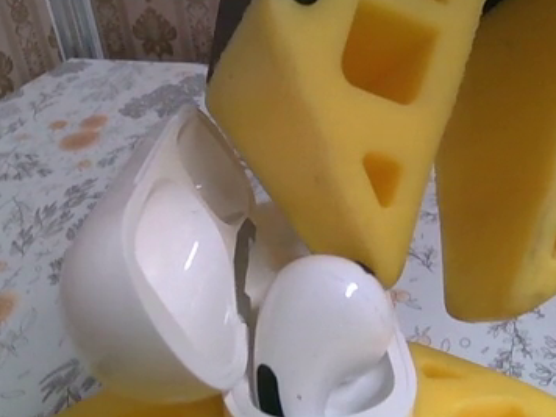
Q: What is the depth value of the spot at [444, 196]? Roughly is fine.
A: The camera is 0.10 m from the spot at [444, 196].
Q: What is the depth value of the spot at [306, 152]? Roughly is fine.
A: The camera is 0.07 m from the spot at [306, 152].
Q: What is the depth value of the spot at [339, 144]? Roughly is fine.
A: The camera is 0.07 m from the spot at [339, 144].
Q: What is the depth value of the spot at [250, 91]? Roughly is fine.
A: The camera is 0.07 m from the spot at [250, 91].
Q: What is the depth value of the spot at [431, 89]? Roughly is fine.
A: The camera is 0.07 m from the spot at [431, 89].
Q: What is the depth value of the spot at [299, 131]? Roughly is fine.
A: The camera is 0.07 m from the spot at [299, 131].
